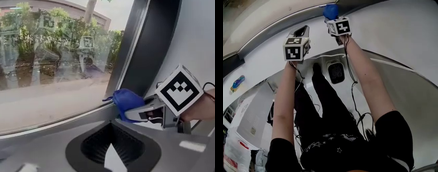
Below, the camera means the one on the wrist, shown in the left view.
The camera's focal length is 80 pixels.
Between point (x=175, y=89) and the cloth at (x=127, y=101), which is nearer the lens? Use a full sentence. The cloth at (x=127, y=101) and point (x=175, y=89) differ in depth, and the closer of them is point (x=175, y=89).
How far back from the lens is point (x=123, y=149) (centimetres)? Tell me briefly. Measured from the camera, point (x=123, y=149) is 7.8 centimetres away.
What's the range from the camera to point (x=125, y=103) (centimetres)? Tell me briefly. Point (x=125, y=103) has a depth from the camera of 22.6 centimetres.
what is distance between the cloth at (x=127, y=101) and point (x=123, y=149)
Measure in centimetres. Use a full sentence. The direct distance between the cloth at (x=127, y=101) and point (x=123, y=149) works out to 15.6 centimetres.
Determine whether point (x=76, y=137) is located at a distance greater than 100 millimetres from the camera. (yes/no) no
